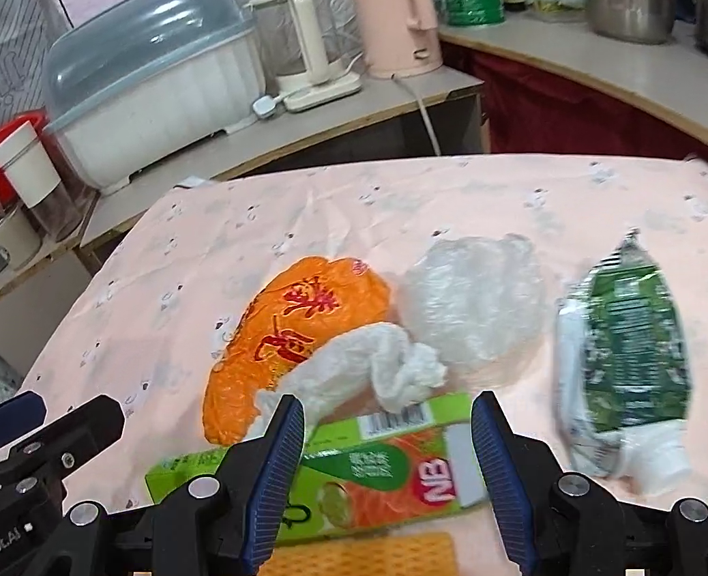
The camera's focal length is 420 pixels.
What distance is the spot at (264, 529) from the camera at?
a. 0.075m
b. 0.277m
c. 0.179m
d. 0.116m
a
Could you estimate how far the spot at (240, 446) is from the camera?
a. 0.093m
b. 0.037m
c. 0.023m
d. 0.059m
a
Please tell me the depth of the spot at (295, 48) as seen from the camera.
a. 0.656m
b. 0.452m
a
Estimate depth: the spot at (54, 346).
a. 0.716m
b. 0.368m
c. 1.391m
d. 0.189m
b
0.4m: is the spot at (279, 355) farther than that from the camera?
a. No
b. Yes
a
